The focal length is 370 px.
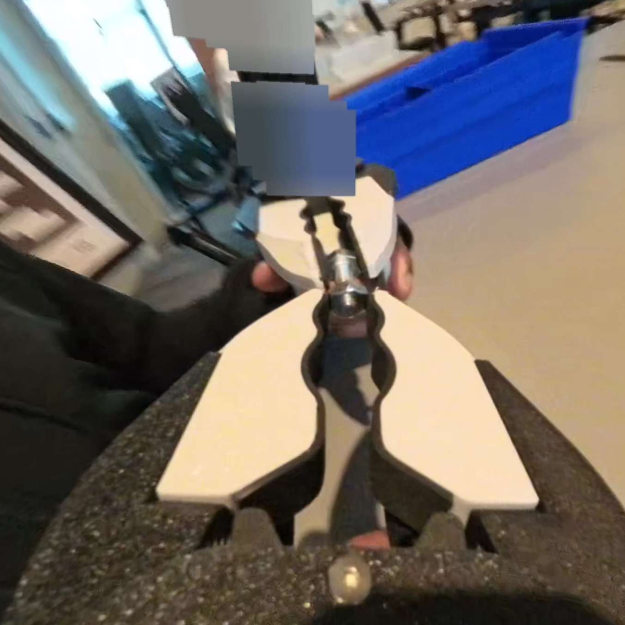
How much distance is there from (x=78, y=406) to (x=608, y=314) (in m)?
0.33

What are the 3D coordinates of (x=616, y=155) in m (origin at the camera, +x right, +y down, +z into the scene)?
(0.306, -0.158, 0.347)

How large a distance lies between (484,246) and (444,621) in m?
0.33

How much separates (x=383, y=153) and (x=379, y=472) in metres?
0.42

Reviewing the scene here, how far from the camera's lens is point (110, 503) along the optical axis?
0.06 m

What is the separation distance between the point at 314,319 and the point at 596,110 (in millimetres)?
545

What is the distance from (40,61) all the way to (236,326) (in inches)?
161.01

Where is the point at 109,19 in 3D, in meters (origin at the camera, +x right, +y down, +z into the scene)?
(-2.289, -3.374, 4.597)

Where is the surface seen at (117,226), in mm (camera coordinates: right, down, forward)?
(-335, -152, 696)

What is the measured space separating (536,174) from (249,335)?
0.41m

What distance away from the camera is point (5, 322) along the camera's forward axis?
0.24 metres

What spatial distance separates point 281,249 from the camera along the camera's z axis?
16.6cm

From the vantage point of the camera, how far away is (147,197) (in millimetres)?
3976

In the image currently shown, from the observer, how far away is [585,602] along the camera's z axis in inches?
1.79

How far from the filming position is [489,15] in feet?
9.76

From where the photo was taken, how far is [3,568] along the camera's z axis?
165 millimetres

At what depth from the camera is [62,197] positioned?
657mm

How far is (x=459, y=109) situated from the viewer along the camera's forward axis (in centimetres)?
40.8
